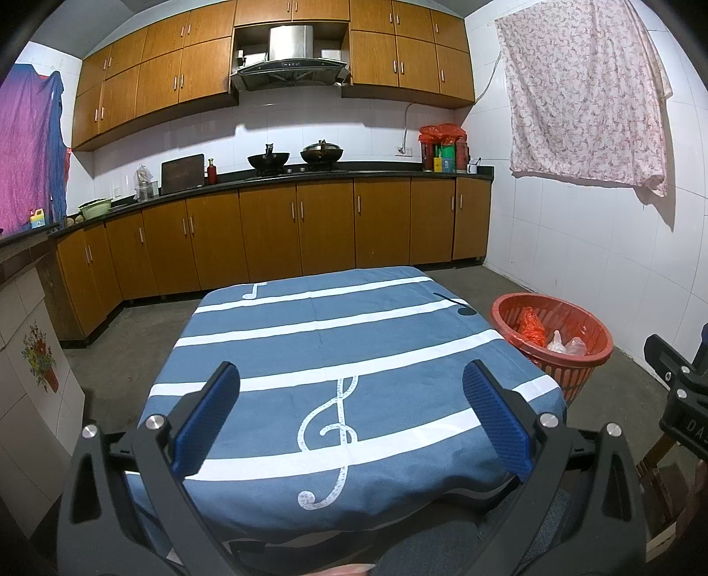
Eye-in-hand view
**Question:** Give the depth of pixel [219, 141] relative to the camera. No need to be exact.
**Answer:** 1.8 m

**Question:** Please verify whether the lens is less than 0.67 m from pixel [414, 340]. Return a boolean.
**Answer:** true

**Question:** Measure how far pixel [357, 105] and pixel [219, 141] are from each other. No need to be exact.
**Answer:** 1.2 m

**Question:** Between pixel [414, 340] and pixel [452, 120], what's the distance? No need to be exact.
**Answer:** 2.6 m

